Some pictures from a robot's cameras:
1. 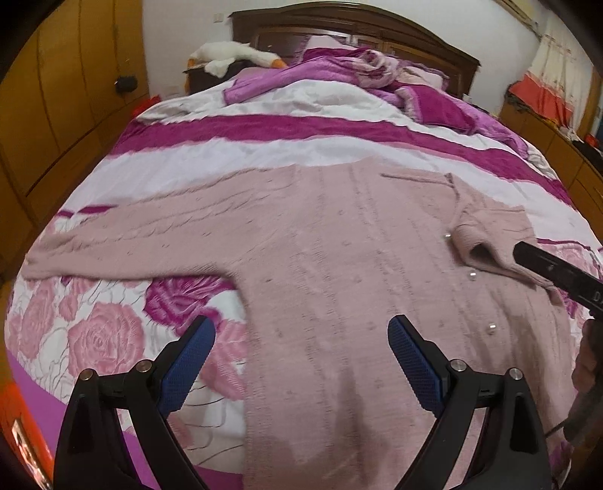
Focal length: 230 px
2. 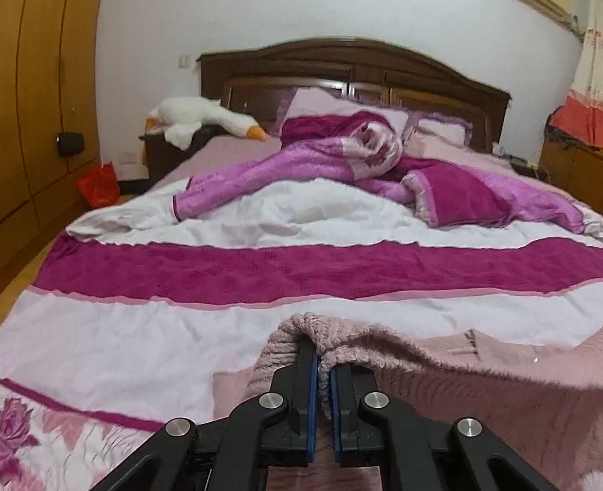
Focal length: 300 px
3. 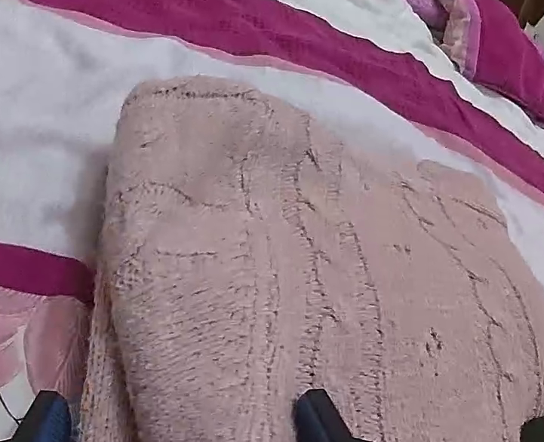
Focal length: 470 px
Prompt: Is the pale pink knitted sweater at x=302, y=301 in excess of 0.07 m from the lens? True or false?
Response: True.

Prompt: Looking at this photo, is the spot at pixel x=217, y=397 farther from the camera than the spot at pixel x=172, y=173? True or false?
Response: False.

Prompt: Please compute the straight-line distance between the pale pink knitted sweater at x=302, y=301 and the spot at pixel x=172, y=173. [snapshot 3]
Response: 0.063 m.

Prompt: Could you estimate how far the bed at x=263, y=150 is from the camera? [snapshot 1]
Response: 0.354 m.

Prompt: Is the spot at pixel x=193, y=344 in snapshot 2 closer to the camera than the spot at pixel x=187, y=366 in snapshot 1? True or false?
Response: False.

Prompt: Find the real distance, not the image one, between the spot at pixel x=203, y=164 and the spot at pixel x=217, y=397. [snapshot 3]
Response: 0.093 m.

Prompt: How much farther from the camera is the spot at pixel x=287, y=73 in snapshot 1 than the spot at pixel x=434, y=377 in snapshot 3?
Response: 0.387 m.

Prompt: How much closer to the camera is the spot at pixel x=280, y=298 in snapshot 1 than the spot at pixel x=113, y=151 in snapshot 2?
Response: 1.756 m.

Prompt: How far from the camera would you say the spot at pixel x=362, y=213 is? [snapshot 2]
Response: 0.632 m.

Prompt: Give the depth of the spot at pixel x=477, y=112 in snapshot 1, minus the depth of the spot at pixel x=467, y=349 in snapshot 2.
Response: 0.224 m.

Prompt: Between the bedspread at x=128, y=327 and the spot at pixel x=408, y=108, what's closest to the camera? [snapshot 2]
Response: The bedspread at x=128, y=327.

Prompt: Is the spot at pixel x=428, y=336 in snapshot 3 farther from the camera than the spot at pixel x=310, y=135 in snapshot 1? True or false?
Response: False.

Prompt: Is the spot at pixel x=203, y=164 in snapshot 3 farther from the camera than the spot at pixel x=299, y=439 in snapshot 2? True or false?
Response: True.

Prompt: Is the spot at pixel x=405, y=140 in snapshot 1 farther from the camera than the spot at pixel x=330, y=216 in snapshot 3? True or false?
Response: True.

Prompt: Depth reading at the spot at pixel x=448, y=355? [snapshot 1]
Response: 0.156 m.

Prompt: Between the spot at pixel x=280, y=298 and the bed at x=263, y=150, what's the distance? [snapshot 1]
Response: 0.269 m.

